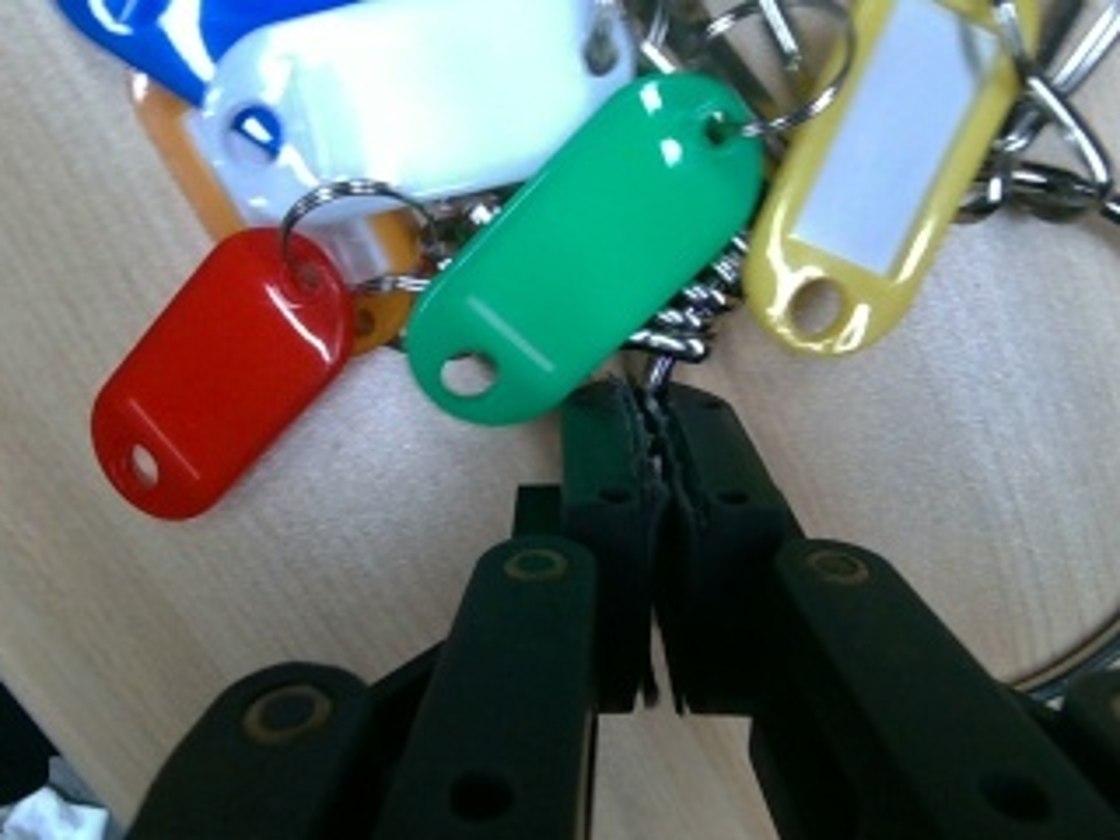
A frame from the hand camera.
the green tag grip opening: 2.1 cm
the green tag distance from lens: 9.0 cm
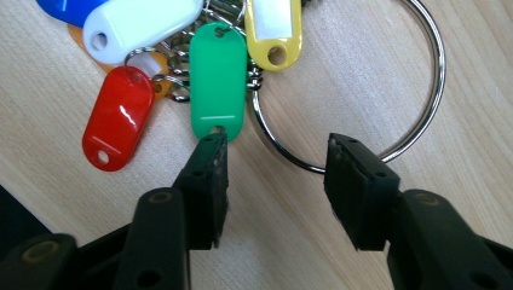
the red tag near [116, 117] grip opening: 2.1 cm
the white tag near [142, 24] distance from lens: 9.4 cm
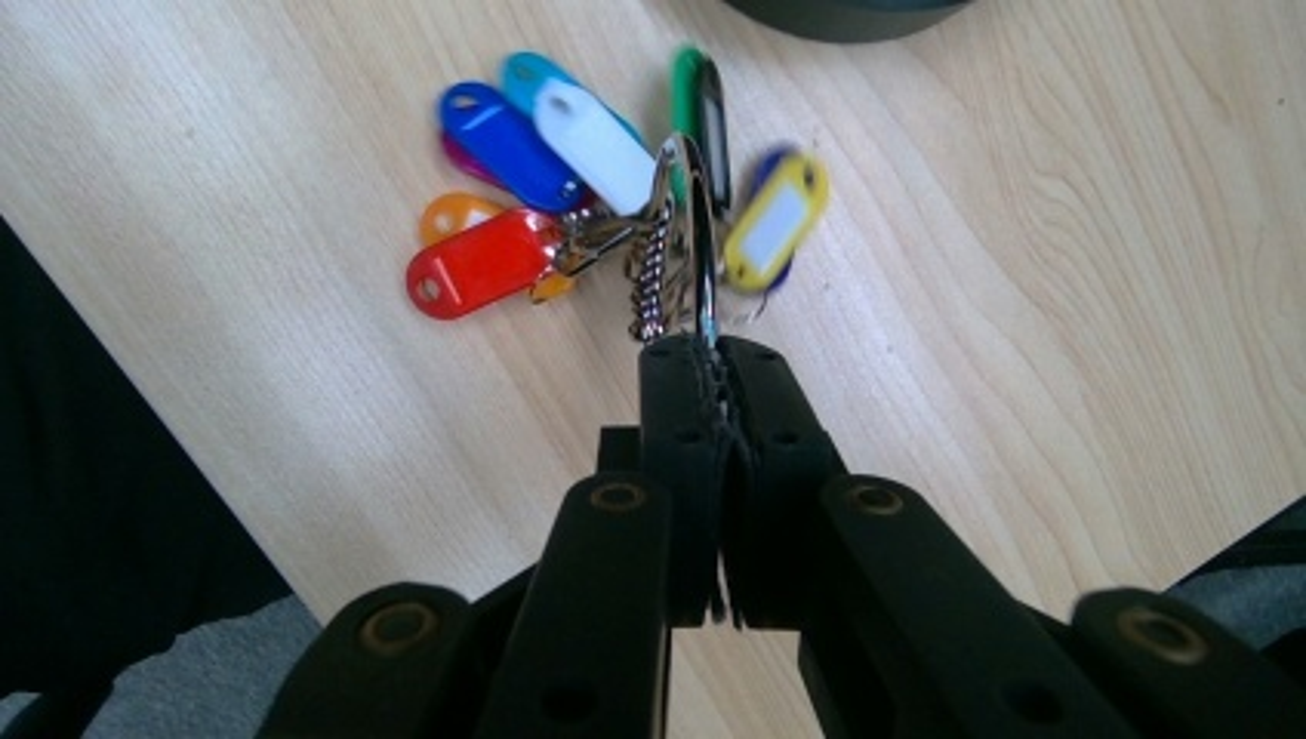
the blue tag near [503, 137] grip opening: 1.7 cm
the red tag near [478, 263] distance from lens: 19.2 cm
